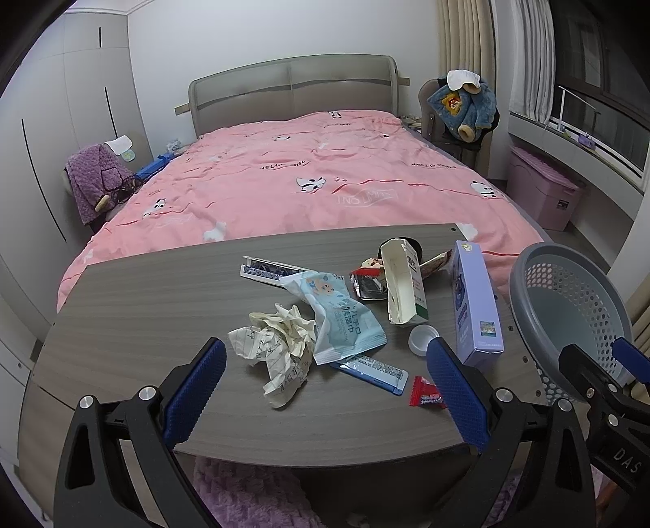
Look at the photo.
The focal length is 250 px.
(1) the spot at <470, 236> or the spot at <172, 224> nearer to camera
Solution: Of the two, the spot at <470, 236> and the spot at <172, 224>, the one nearest the camera is the spot at <470, 236>.
(2) The spot at <409, 122> is further than the spot at <351, 310> by how much, in inches?
Solution: From the camera, the spot at <409, 122> is more distant than the spot at <351, 310> by 63.6 inches.
(3) From the camera's point of view, is the spot at <469, 178> or the spot at <394, 437> farther away?
Solution: For the spot at <394, 437> versus the spot at <469, 178>, the deeper object is the spot at <469, 178>.
